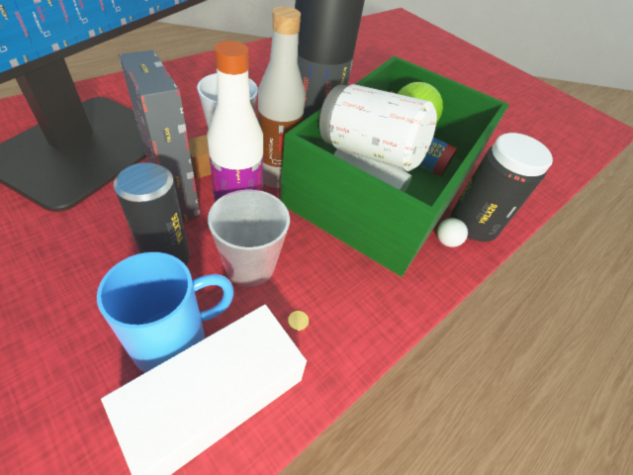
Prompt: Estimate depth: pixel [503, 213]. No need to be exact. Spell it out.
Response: Forty-nine centimetres

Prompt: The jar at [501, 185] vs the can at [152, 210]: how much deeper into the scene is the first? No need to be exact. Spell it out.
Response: Eleven centimetres

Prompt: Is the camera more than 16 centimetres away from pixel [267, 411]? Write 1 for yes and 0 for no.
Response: 1

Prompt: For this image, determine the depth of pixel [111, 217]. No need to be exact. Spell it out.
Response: Forty-nine centimetres

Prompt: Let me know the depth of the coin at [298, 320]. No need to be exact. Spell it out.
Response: Forty-three centimetres

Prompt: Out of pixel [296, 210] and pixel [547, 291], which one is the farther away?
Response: Pixel [547, 291]

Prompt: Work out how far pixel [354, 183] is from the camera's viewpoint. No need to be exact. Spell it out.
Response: Forty-four centimetres

